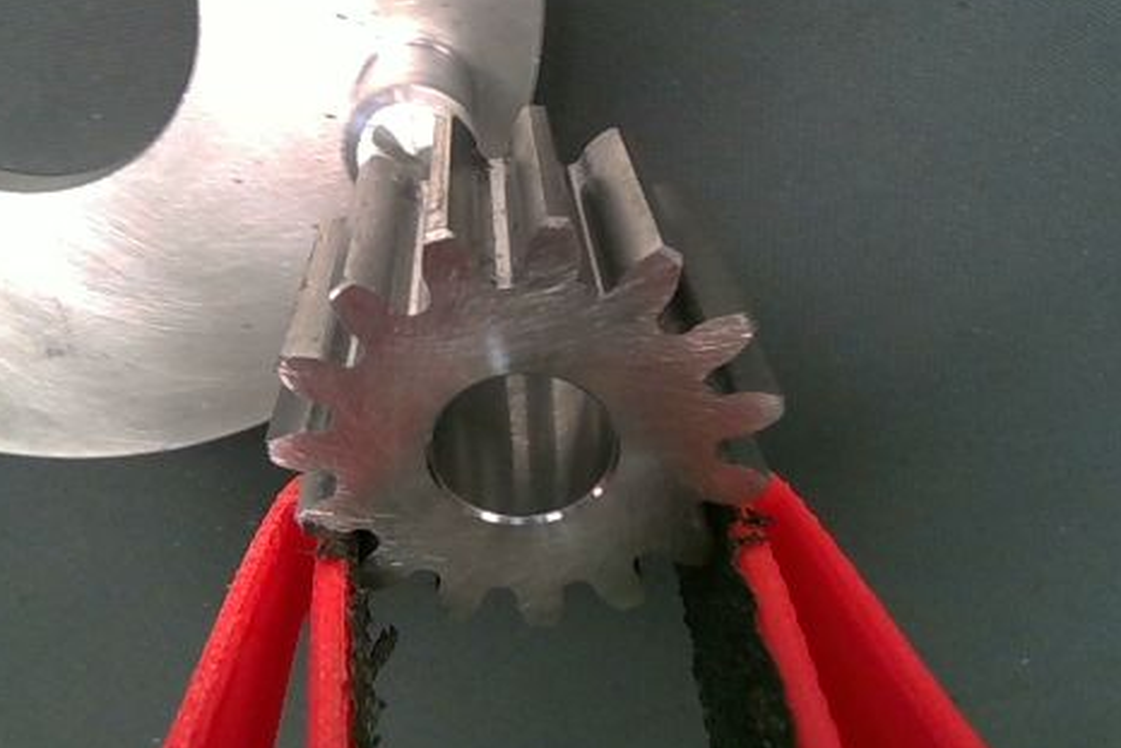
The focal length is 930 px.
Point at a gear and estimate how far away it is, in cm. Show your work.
Location: (537, 455)
Edges: (359, 181), (638, 579)
Span in pixels = sqrt((638 - 359)^2 + (579 - 181)^2) = 486 px
Actual span: about 4.2 cm
Depth = focal length * actual span / span in pixels = 930 * 4.2 / 486 = 8.0 cm
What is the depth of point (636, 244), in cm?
6.9
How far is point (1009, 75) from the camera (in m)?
0.128
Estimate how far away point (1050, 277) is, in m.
0.141
